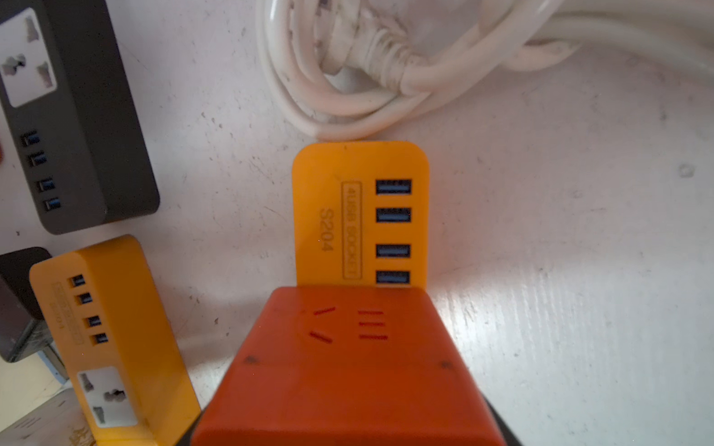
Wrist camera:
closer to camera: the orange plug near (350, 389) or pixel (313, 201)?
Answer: orange plug near (350, 389)
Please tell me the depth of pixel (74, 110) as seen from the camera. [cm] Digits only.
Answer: 13.6
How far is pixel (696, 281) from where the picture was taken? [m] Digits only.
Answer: 0.122
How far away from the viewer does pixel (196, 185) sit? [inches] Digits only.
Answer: 6.4
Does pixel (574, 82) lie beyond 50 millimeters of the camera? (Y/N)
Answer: Y
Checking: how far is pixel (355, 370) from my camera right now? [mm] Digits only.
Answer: 70
